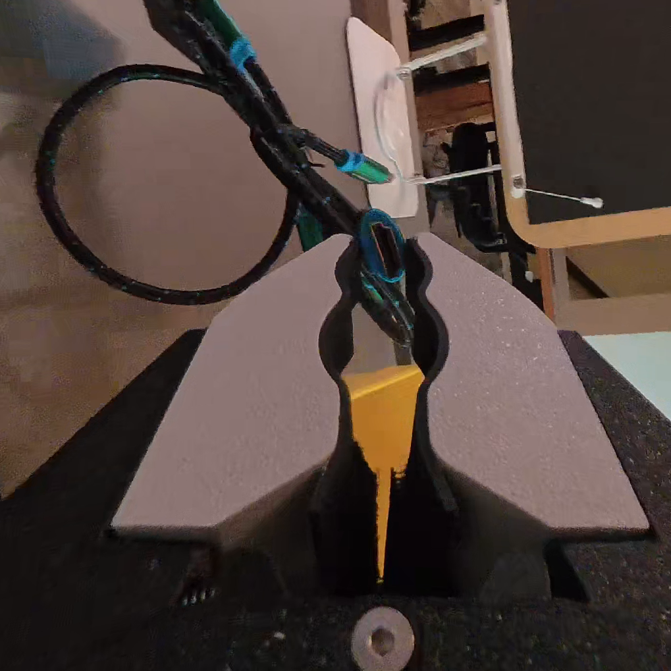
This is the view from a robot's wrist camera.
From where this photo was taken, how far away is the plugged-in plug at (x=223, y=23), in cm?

It's about 23.7 centimetres away.

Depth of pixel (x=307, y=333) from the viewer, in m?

Estimated at 0.096 metres.

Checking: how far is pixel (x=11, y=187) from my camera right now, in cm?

About 24.6 centimetres from the camera.

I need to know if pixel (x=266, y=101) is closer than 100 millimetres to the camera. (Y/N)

N

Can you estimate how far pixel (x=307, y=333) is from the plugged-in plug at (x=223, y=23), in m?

It's about 0.208 metres.

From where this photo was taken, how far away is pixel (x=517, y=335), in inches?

3.6 inches, roughly.

